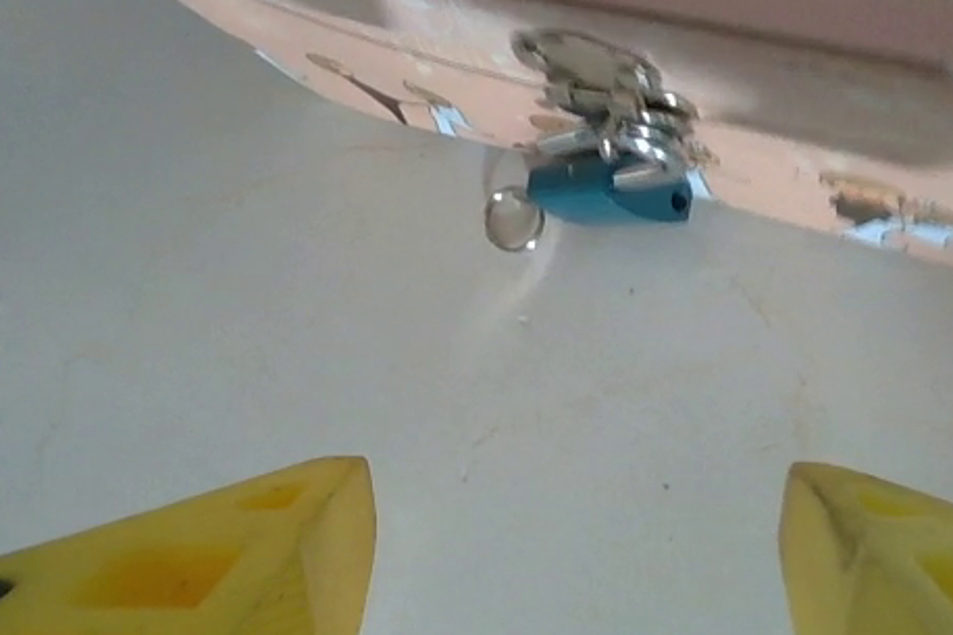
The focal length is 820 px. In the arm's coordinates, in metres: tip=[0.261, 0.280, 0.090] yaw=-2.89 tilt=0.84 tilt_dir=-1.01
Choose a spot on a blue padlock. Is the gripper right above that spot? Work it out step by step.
Blue padlock: at (604, 192)
Spot straight below the gripper: (699, 493)
Offset right in the image ≈ -0.010 m
Offset up in the image ≈ 0.053 m
Image right, in the arm's axes = (cos(yaw), sin(yaw)) = (cos(-2.89), sin(-2.89)) = (-0.969, -0.249)
Image up, in the arm's axes = (-sin(yaw), cos(yaw)) = (0.249, -0.969)
Move = offset right × image right + offset up × image up = -0.010 × (-0.969, -0.249) + 0.053 × (0.249, -0.969) = (0.023, -0.049) m
New position = tip + move = (0.261, 0.280) + (0.023, -0.049) = (0.284, 0.231) m
Distance to move = √(0.023² + (-0.049)²) = 0.054 m
Lined up (within 0.02 m)? 0.054 ≥ 0.02, so no
